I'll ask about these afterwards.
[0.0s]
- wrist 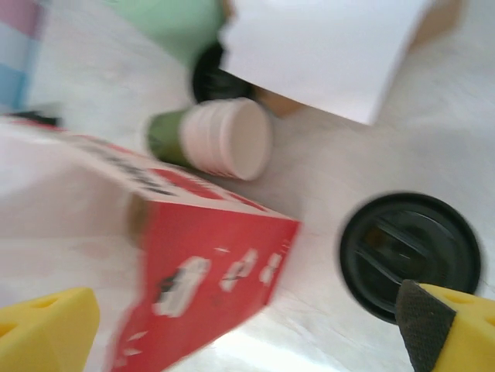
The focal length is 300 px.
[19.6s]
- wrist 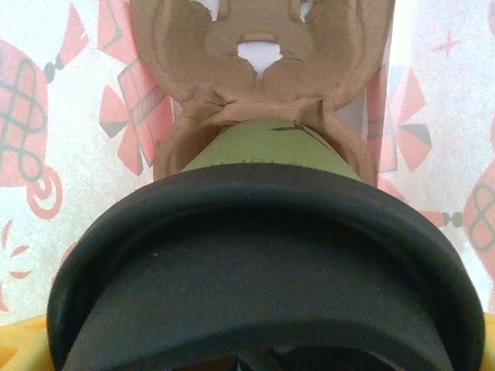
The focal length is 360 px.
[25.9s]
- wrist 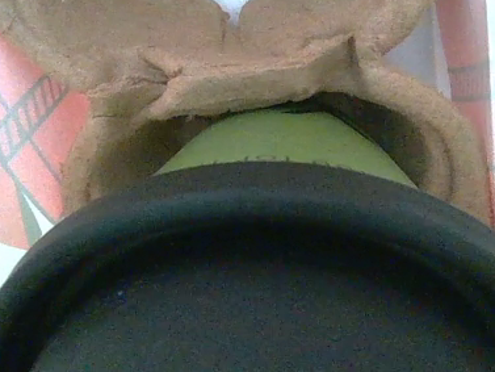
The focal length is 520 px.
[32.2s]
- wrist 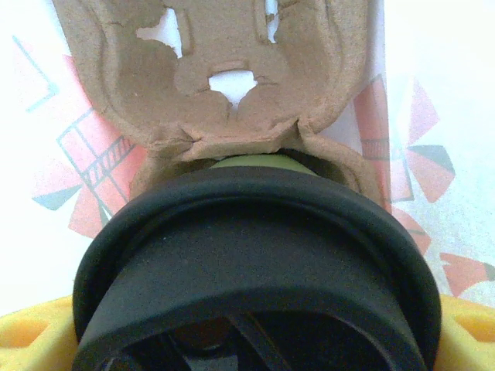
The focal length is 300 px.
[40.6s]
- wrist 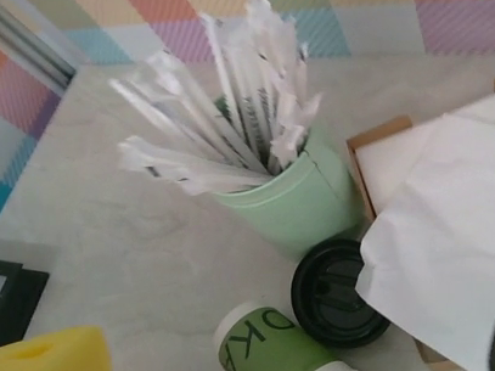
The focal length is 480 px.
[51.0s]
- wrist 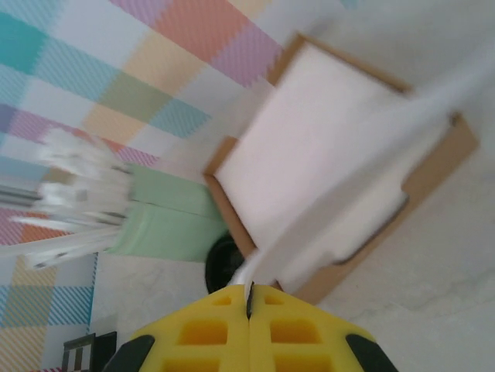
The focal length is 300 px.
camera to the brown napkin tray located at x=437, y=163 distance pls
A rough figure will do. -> About 22 cm from the camera.
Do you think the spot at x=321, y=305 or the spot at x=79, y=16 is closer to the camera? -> The spot at x=321, y=305 is nearer.
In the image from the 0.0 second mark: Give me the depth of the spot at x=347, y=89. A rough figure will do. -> 29 cm, roughly.
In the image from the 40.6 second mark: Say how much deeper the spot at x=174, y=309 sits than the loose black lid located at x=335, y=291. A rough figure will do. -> The spot at x=174, y=309 sits 9 cm further back.
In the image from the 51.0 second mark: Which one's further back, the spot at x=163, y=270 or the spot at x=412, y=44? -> The spot at x=163, y=270 is further away.
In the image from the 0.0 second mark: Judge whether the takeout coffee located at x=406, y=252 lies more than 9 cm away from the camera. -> Yes
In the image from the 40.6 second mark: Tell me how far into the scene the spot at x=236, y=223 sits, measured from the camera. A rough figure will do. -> Maybe 53 cm.
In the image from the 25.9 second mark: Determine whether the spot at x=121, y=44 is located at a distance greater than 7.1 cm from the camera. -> Yes
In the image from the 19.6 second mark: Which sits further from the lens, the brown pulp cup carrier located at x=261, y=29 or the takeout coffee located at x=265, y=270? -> That's the brown pulp cup carrier.
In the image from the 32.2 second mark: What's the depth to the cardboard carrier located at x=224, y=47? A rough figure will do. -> About 13 cm.
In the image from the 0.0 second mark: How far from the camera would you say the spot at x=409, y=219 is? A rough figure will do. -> The spot at x=409, y=219 sits about 20 cm away.
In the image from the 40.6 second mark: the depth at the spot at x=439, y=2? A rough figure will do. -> About 44 cm from the camera.
